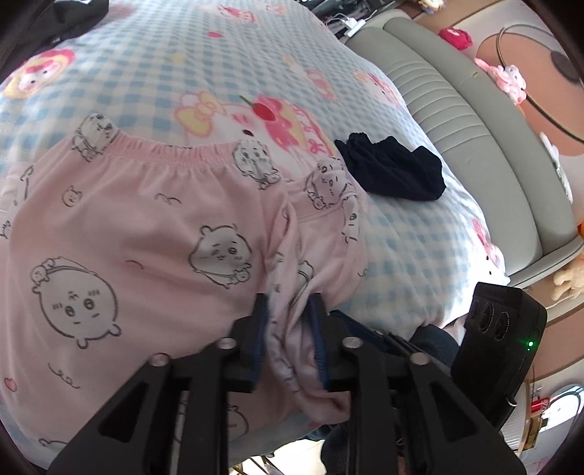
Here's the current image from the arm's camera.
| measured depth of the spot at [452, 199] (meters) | 0.383 |
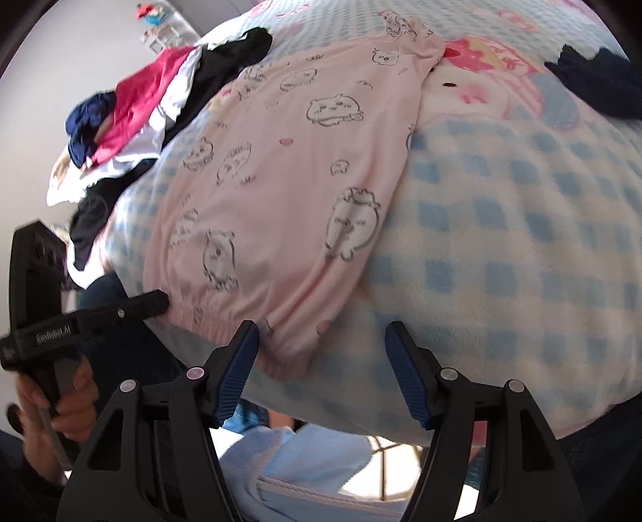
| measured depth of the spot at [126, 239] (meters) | 0.231 |
